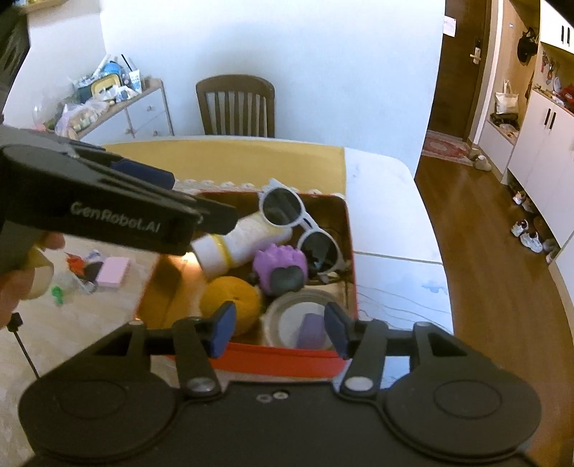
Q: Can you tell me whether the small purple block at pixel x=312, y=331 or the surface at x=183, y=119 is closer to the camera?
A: The small purple block at pixel x=312, y=331.
